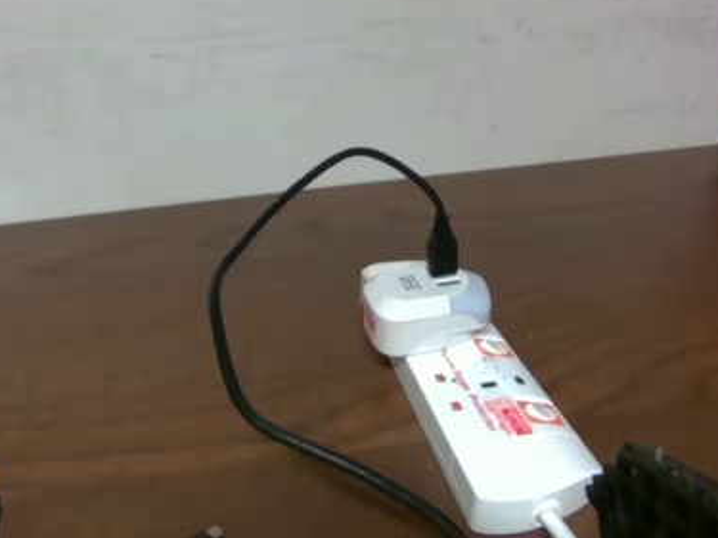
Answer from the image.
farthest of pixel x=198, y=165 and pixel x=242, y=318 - Pixel x=198, y=165
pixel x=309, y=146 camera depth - 24 inches
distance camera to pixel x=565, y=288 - 18 inches
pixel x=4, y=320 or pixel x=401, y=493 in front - Pixel x=401, y=493
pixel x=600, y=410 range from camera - 14 inches
